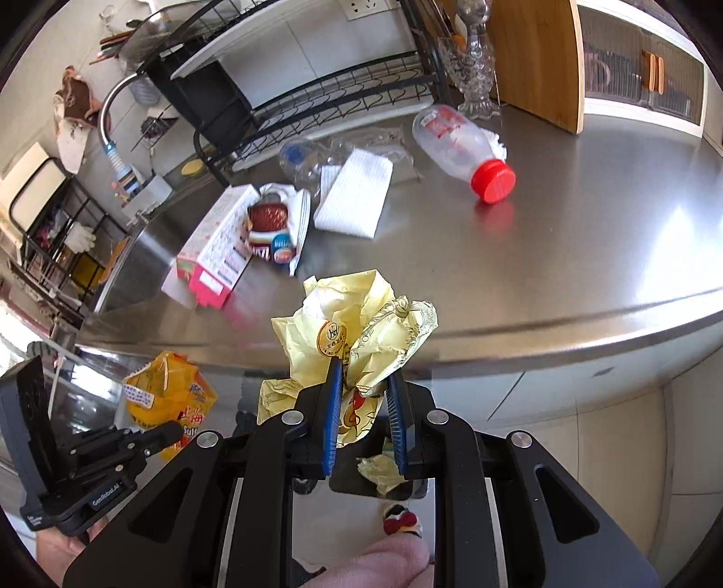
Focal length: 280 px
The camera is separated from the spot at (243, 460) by 64 millimeters.
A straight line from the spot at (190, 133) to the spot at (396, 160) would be 680 millimeters long.
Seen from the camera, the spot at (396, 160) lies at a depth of 271 millimeters.
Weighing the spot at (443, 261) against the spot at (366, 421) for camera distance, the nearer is the spot at (366, 421).
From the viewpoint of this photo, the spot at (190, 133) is 576 millimeters away.
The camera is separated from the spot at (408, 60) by 407 millimeters.
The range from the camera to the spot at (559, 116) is 235 millimeters.
